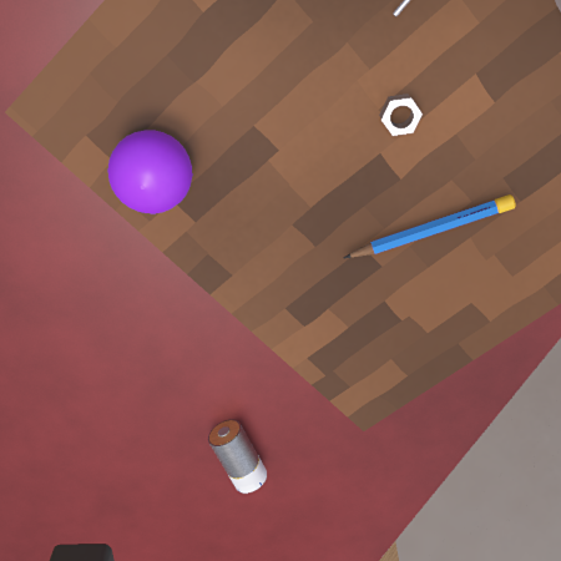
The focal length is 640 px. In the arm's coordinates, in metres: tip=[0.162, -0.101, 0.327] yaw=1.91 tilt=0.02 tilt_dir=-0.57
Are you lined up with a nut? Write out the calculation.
Nut: pixel (405, 125)
Going straight down, the gripper lands at: (309, 105)
Offset right in the picture ~ 0.054 m
Offset up in the picture ~ -0.010 m
Picture right, in the arm's axes = (cos(yaw), sin(yaw)) = (cos(1.91), sin(1.91)) = (-0.333, 0.943)
Picture up, in the arm's axes = (-sin(yaw), cos(yaw)) = (-0.943, -0.333)
Move = offset right * picture right + offset up * picture up = 0.054 * (-0.333, 0.943) + (-0.010) * (-0.943, -0.333) = (-0.009, 0.054) m
New position = tip + move = (0.162, -0.101) + (-0.009, 0.054) = (0.153, -0.047) m
Length of the move = sqrt((-0.009)**2 + 0.054**2) = 0.055 m
Lined up (within 0.02 m)? 0.055 >= 0.02, so no
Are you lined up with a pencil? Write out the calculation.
Pencil: pixel (436, 226)
Going straight down, the gripper lands at: (309, 105)
Offset right in the picture ~ 0.077 m
Offset up in the picture ~ -0.072 m
Picture right, in the arm's axes = (cos(yaw), sin(yaw)) = (cos(1.91), sin(1.91)) = (-0.333, 0.943)
Picture up, in the arm's axes = (-sin(yaw), cos(yaw)) = (-0.943, -0.333)
Move = offset right * picture right + offset up * picture up = 0.077 * (-0.333, 0.943) + (-0.072) * (-0.943, -0.333) = (0.042, 0.097) m
New position = tip + move = (0.162, -0.101) + (0.042, 0.097) = (0.204, -0.004) m
Length of the move = sqrt(0.042**2 + 0.097**2) = 0.106 m
Lined up (within 0.02 m)? 0.106 >= 0.02, so no
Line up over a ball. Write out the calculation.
Ball: pixel (150, 171)
Going straight down, the gripper lands at: (309, 105)
Offset right in the picture ~ -0.083 m
Offset up in the picture ~ -0.022 m
Picture right, in the arm's axes = (cos(yaw), sin(yaw)) = (cos(1.91), sin(1.91)) = (-0.333, 0.943)
Picture up, in the arm's axes = (-sin(yaw), cos(yaw)) = (-0.943, -0.333)
Move = offset right * picture right + offset up * picture up = -0.083 * (-0.333, 0.943) + (-0.022) * (-0.943, -0.333) = (0.048, -0.071) m
New position = tip + move = (0.162, -0.101) + (0.048, -0.071) = (0.210, -0.172) m
Length of the move = sqrt(0.048**2 + (-0.071)**2) = 0.086 m
Lined up already (within 0.02 m)? 0.086 >= 0.02, so no
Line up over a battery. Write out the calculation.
Battery: pixel (237, 455)
Going straight down, the gripper lands at: (309, 105)
Offset right in the picture ~ -0.050 m
Offset up in the picture ~ -0.241 m
Picture right, in the arm's axes = (cos(yaw), sin(yaw)) = (cos(1.91), sin(1.91)) = (-0.333, 0.943)
Picture up, in the arm's axes = (-sin(yaw), cos(yaw)) = (-0.943, -0.333)
Move = offset right * picture right + offset up * picture up = -0.050 * (-0.333, 0.943) + (-0.241) * (-0.943, -0.333) = (0.244, 0.033) m
New position = tip + move = (0.162, -0.101) + (0.244, 0.033) = (0.406, -0.068) m
Length of the move = sqrt(0.244**2 + 0.033**2) = 0.246 m
Lined up already (within 0.02 m)? 0.246 >= 0.02, so no
